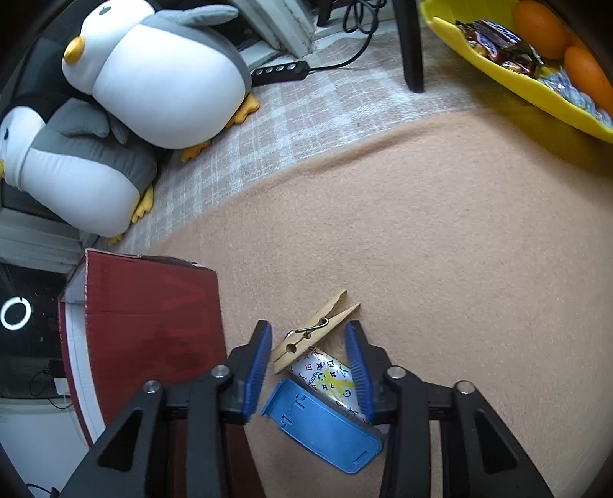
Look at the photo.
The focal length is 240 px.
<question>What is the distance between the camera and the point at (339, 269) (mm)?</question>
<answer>The point at (339, 269) sits about 136 millimeters away.</answer>
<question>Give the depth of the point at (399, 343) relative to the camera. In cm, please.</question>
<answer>11.7 centimeters or so.</answer>
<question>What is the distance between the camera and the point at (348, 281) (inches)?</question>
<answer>Somewhere near 5.2 inches.</answer>
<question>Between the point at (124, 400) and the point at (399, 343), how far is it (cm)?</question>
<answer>They're about 15.1 centimeters apart.</answer>
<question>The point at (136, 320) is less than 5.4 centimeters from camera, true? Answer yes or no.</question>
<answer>no</answer>
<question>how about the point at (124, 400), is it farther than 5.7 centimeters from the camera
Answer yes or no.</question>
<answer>yes</answer>
